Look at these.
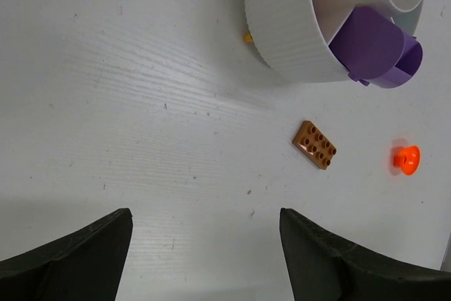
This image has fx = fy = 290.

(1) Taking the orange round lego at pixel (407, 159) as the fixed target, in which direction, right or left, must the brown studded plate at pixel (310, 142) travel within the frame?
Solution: right
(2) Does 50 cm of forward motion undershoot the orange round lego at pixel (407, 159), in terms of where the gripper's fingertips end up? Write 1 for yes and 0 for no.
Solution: 0
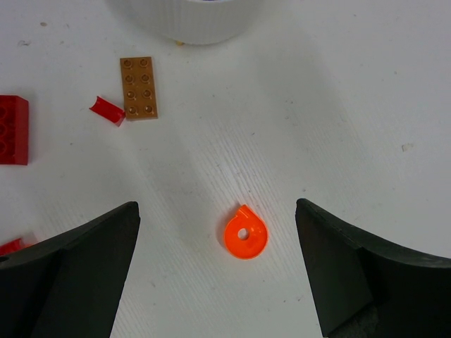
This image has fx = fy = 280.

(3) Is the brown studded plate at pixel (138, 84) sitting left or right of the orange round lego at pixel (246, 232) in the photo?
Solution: left
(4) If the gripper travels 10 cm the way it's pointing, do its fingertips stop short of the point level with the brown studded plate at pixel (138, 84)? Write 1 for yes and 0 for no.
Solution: 1
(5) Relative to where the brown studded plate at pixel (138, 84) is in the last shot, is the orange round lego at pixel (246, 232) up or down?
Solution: down
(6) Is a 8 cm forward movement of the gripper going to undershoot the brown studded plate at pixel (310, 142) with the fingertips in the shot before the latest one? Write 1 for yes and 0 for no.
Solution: 1
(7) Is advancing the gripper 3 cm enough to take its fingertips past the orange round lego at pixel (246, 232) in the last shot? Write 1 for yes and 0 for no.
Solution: 0
